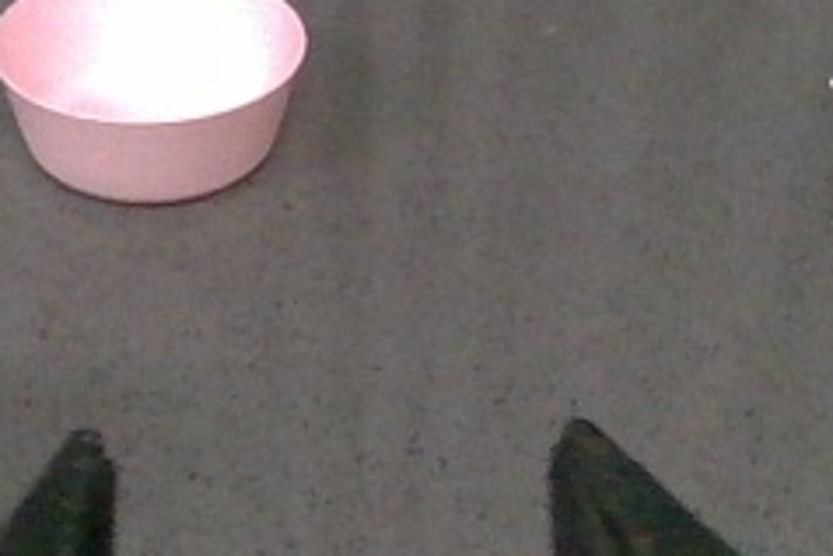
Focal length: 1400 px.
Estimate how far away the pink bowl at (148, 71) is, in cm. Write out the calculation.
True size ≈ 11.1 cm
Edge pixels: (5, 83), (288, 83)
Apparent size = 288 - 5 = 283 px
Distance from the camera = focal length * true size / apparent size = 1400 * 11.1 / 283 = 54.9 cm
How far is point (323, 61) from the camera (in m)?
0.617
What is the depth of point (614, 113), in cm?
57.7
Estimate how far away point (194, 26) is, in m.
0.588
